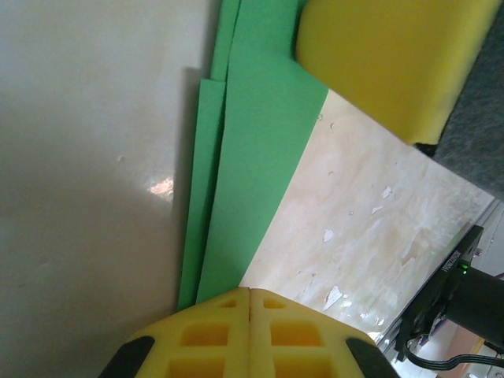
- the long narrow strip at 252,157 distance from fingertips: 46 mm
